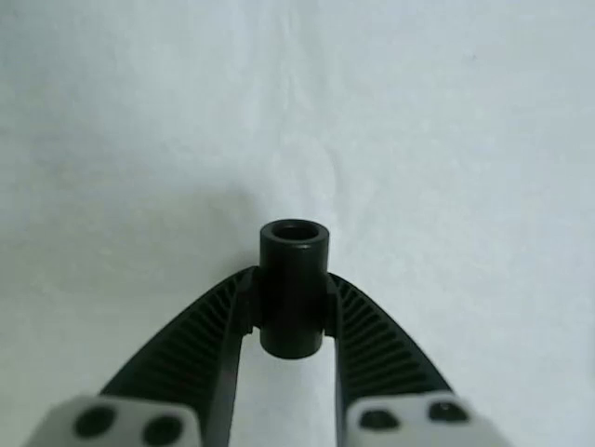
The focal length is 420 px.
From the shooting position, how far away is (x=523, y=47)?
0.470 feet

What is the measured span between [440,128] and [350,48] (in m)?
0.041

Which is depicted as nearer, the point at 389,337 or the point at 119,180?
the point at 389,337

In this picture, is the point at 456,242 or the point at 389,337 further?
the point at 456,242

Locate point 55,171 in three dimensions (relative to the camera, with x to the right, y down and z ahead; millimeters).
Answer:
(-85, -18, 142)

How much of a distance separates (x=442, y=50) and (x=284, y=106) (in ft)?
0.186

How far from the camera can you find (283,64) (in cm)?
14.1

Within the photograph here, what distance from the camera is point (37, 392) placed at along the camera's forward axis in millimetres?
152

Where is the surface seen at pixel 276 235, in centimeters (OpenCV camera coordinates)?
(-0.9, 0.4, 13.1)

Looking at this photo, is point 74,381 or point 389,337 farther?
point 74,381

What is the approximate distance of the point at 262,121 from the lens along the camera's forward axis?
5.60 inches

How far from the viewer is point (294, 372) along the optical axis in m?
0.154

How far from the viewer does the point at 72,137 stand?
5.55 inches

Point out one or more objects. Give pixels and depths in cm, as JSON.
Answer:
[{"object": "upright black sleeve", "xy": [295, 247], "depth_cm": 11.8}]

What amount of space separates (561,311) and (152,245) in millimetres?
150

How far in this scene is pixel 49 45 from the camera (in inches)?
5.42

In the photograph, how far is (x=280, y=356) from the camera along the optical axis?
13.3 centimetres

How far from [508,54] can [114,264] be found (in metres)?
0.153
